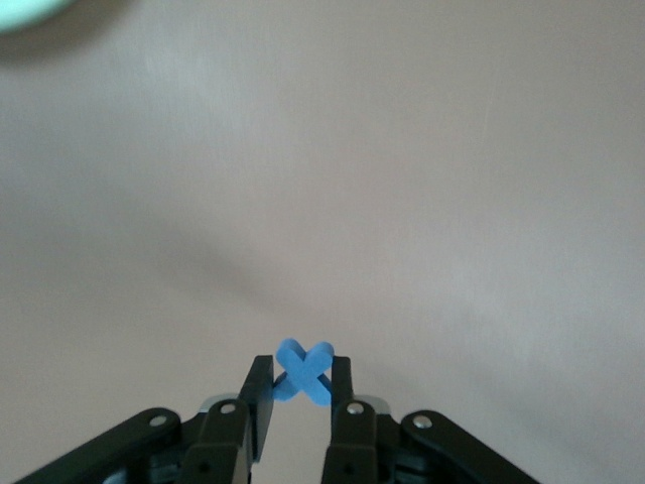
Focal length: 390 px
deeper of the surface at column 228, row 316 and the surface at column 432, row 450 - the surface at column 228, row 316
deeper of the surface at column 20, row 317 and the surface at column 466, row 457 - the surface at column 20, row 317
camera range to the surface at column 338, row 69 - 24 cm
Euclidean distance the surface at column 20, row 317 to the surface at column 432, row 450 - 26 cm
